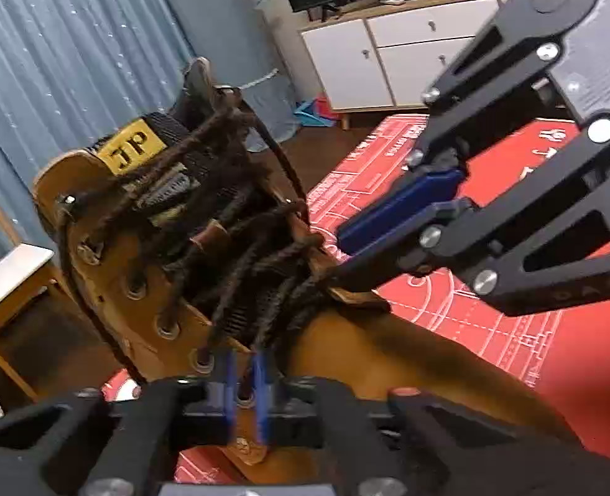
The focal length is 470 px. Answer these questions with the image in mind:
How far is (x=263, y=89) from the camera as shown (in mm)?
2489

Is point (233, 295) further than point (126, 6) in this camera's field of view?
No

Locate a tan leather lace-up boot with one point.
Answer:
[344, 340]

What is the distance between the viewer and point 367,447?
0.076 metres

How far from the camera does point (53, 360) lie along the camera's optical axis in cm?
159.0

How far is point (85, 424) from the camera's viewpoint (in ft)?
0.259

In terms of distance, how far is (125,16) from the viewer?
7.264ft

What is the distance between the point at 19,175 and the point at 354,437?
238.3 cm

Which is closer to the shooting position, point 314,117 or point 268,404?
point 268,404

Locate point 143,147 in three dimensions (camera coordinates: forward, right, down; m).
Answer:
(0.175, -0.064, -0.041)

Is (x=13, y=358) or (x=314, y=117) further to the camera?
(x=314, y=117)

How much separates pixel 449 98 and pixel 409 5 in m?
1.874

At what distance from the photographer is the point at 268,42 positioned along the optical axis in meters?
2.445

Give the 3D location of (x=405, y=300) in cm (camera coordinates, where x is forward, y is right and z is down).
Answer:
(29.6, 6.5, 3.4)

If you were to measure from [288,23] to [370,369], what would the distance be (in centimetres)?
253.8

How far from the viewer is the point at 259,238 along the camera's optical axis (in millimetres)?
179

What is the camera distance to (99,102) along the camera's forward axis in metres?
2.225

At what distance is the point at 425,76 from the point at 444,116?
1.922 m
